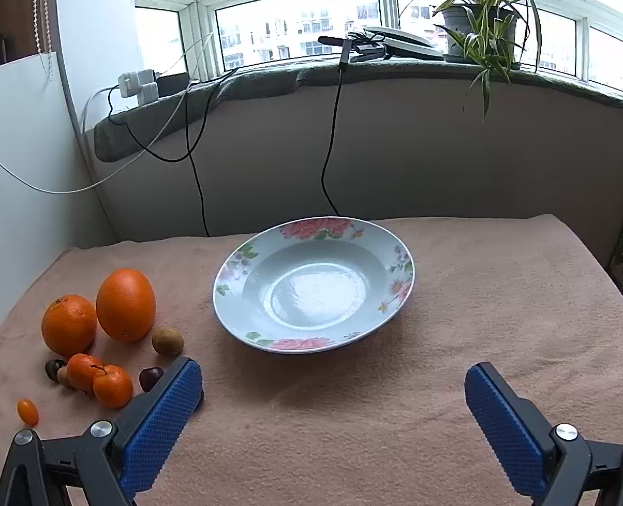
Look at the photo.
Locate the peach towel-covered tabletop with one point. (329, 463)
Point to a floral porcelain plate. (236, 261)
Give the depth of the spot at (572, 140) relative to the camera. Roughly 40.8 centimetres from the viewpoint.
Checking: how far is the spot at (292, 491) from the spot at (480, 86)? ~54.8 centimetres
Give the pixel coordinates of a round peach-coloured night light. I don't see a round peach-coloured night light.
